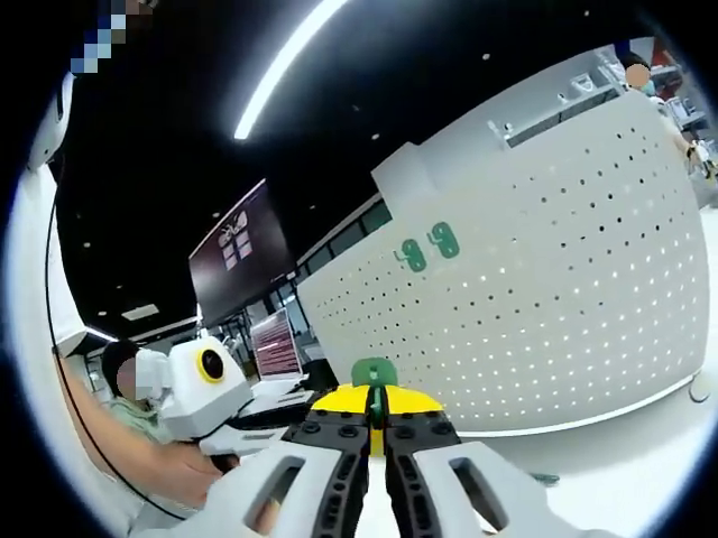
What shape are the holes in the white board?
The holes are small and round.
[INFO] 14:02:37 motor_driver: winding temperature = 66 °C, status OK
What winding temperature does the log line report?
66 °C
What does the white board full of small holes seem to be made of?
It seems to be made of painted metal or hard plastic.
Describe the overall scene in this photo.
A gripper with yellow and green at its tip points toward a white pegboard with green pieces on it, in an indoor space with a dark ceiling. A person is beside a white device at the left, and a screen and a laptop are visible behind. The view is tilted and curved, as if through a wide-angle lens.
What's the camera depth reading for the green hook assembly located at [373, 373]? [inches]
4.8 inches.
